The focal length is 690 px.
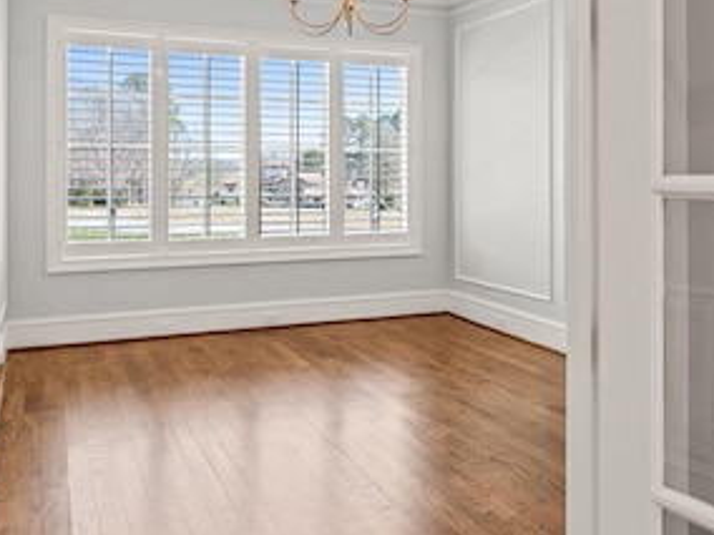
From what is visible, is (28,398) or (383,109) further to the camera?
(383,109)

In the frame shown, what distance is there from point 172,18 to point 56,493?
3551 mm

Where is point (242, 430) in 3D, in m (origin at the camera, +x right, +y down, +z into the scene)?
(-0.58, 0.79, 3.53)

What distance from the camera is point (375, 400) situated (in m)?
4.02

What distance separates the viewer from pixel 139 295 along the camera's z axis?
5.16m

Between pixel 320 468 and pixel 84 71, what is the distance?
3.39 metres

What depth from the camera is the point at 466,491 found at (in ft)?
9.59

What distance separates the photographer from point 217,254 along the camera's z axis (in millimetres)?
5373

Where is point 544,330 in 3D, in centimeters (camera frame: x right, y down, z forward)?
(134, 42, 514)

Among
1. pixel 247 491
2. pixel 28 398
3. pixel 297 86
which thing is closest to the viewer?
pixel 247 491

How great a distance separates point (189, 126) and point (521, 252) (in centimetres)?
274

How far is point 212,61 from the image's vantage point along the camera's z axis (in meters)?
5.21

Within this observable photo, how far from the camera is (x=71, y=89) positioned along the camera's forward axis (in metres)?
4.78

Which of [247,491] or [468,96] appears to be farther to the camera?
[468,96]

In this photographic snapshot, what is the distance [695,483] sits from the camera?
3.65ft

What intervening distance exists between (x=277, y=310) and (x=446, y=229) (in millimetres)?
1699

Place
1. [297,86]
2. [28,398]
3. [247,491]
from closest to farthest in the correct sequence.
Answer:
[247,491]
[28,398]
[297,86]

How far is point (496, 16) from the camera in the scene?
17.6 feet

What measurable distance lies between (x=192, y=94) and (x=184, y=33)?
465mm

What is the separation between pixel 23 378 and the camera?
4225mm

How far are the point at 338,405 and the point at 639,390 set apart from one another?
2.87 meters

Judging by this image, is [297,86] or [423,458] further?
[297,86]

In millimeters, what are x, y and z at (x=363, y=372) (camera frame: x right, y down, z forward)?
(29, 648, 4534)
